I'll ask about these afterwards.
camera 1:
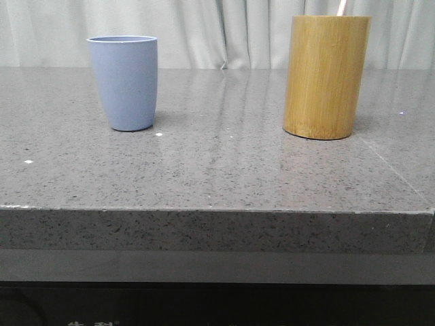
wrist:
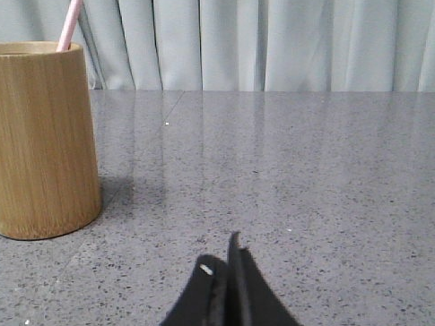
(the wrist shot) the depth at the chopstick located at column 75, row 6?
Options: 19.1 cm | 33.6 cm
33.6 cm
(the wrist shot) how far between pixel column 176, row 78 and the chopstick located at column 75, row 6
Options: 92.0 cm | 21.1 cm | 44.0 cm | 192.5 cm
44.0 cm
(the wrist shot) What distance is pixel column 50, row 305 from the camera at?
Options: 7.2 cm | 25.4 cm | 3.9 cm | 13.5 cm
25.4 cm
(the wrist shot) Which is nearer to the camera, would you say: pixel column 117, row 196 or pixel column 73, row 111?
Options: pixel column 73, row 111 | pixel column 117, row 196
pixel column 73, row 111
